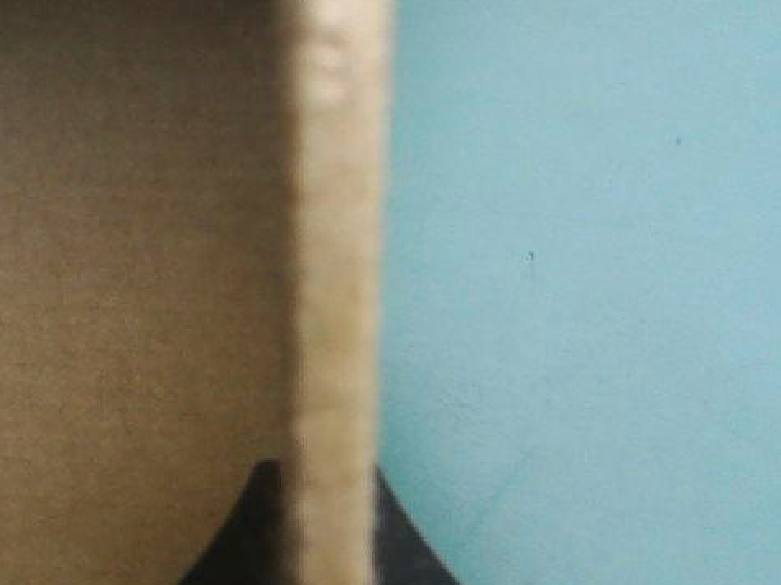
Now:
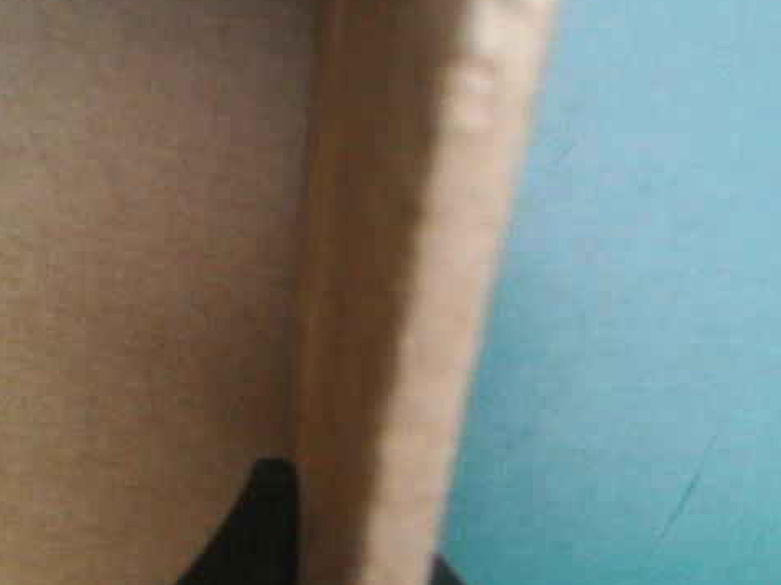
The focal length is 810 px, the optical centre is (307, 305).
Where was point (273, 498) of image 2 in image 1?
on the gripper
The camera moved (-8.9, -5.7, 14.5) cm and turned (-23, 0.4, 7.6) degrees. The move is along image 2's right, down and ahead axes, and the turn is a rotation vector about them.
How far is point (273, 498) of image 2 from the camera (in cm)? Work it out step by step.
In image 1: it moves with the camera, so can't triangulate
Depth by eye ≈ 10.4 cm
